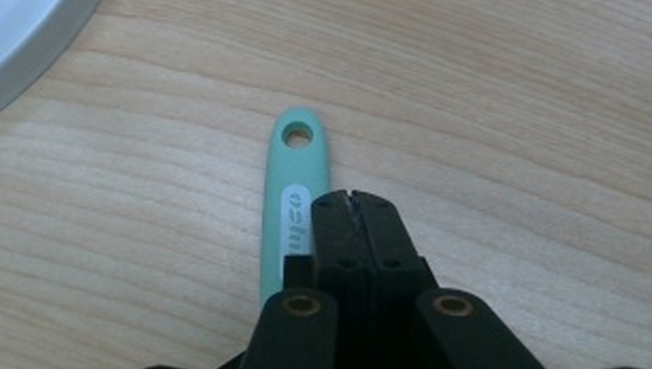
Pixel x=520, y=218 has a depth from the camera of 12cm.
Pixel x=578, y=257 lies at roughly 12cm from the camera.
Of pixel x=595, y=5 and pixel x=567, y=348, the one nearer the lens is pixel x=567, y=348.
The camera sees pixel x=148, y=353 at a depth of 11cm.
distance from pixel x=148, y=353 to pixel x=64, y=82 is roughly 8cm
